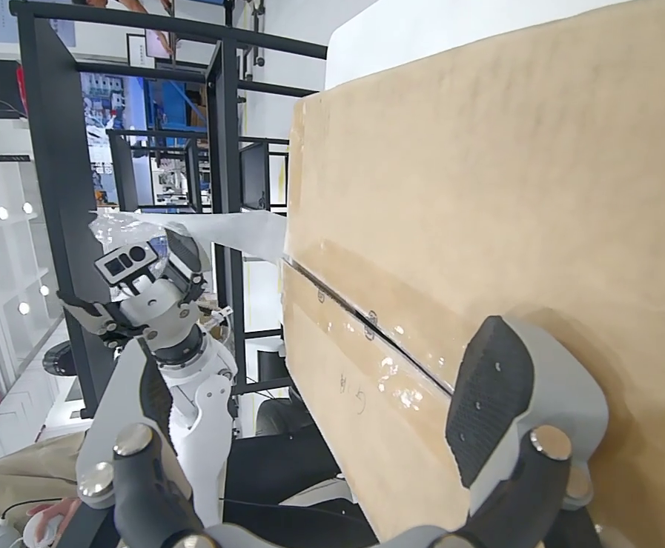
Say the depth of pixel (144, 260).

~398 mm.

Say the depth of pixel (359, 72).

~515 mm.

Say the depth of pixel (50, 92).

~653 mm.

